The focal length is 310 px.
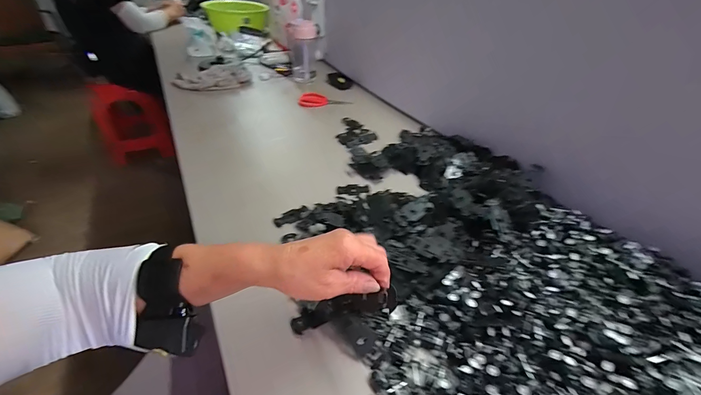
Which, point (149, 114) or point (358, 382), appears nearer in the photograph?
point (358, 382)

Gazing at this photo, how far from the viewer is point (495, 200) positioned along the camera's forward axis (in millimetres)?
462

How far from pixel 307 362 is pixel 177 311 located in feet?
0.51

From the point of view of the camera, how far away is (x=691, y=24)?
0.82 metres

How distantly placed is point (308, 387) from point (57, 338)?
0.784 feet

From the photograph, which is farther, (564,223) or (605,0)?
(605,0)

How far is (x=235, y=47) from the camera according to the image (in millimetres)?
1244

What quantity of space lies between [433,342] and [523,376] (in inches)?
3.70

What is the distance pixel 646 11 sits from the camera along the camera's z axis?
2.817 ft

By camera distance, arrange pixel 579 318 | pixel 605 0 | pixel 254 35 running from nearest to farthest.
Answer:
pixel 579 318, pixel 605 0, pixel 254 35

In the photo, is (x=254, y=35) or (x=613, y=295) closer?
(x=613, y=295)

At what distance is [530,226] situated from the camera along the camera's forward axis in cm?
51.7

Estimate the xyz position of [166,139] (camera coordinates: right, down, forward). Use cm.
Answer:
(-102.2, -32.0, 172.1)

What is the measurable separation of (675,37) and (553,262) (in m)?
0.90

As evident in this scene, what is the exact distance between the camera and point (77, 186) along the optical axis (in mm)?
1777

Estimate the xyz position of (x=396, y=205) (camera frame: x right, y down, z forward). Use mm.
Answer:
(75, 13, 504)

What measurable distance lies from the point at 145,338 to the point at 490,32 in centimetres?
122.7

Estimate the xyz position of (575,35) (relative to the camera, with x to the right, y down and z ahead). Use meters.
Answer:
(0.676, -0.488, 0.931)

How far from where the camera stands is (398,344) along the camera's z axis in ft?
1.16

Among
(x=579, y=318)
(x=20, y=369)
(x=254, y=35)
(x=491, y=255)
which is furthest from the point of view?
(x=254, y=35)

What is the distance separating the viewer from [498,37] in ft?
3.45

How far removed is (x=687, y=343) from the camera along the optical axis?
32.2 cm

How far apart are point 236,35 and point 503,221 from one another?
4.286 ft
